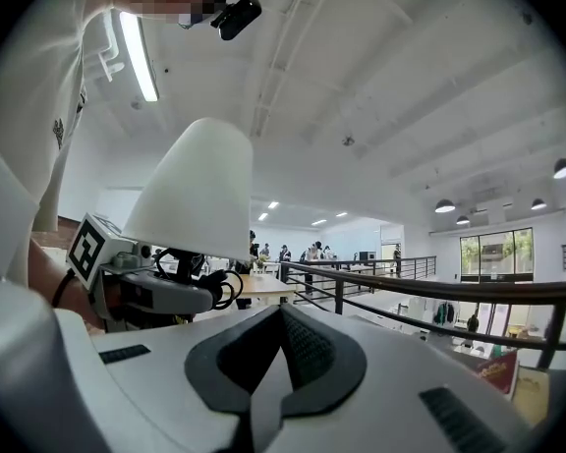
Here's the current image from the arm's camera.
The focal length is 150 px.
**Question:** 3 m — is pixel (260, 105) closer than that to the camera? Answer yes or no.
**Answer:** Yes

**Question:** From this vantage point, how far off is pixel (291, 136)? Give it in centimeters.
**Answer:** 286.6 cm

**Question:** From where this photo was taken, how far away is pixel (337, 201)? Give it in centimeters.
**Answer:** 331.7 cm

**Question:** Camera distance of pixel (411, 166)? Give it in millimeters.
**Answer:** 3226 mm

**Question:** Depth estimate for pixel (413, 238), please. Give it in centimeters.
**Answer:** 454.9 cm

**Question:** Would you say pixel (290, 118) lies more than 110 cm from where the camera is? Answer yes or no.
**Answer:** Yes

